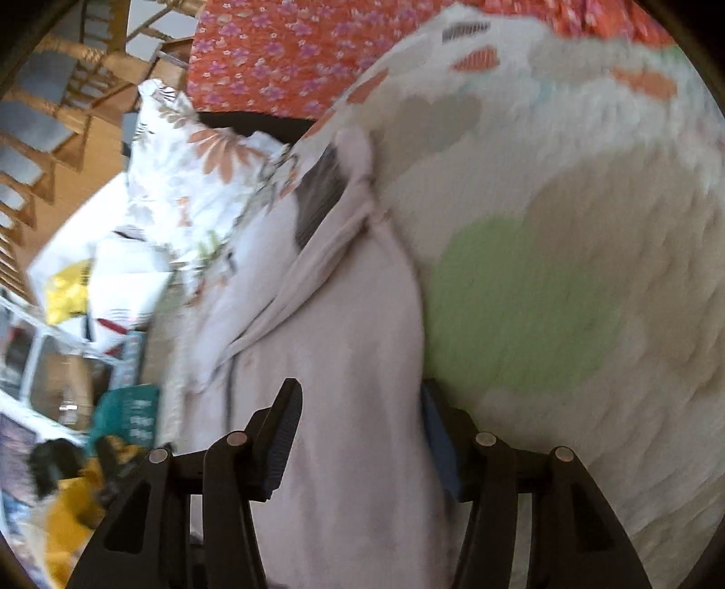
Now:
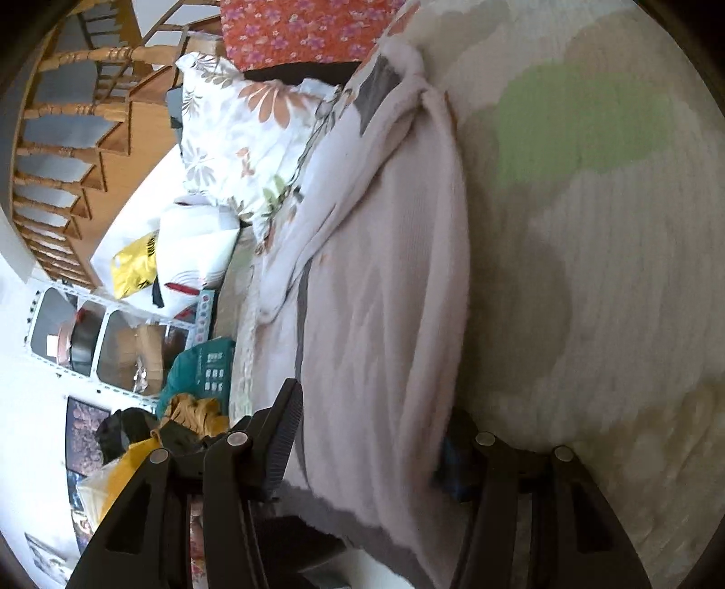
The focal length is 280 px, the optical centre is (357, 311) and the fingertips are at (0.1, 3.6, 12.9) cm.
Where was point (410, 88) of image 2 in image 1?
[354, 214]
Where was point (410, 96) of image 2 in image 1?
[352, 226]
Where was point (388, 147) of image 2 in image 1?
[323, 278]
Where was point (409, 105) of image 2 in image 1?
[350, 236]
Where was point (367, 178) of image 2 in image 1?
[299, 301]
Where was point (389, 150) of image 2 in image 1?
[323, 279]
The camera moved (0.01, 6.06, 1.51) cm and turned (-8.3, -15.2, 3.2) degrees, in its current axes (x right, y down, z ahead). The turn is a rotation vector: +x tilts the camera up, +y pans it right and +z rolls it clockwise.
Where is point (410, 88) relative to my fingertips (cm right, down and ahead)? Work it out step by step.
Same point in image 1: (354, 214)
Lens distortion: too large to triangulate
Depth ≈ 14.2 cm
Right of the camera ≈ 3.6 cm
Down from the camera ≈ -15.2 cm
From the fingertips = (right, down, depth) − fingertips = (3.6, -15.2, 14.2) − (0.1, 3.6, 12.9) = (3.5, -18.8, 1.3) cm
Between the fingers? no
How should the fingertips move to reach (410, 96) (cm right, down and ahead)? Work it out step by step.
Same point in image 1: (352, 226)
Lens distortion: too large to triangulate
Depth ≈ 14.2 cm
Right of the camera ≈ 3.5 cm
Down from the camera ≈ -14.2 cm
From the fingertips = (right, down, depth) − fingertips = (3.5, -14.2, 14.2) − (0.1, 3.6, 12.9) = (3.4, -17.8, 1.3) cm
Between the fingers? no
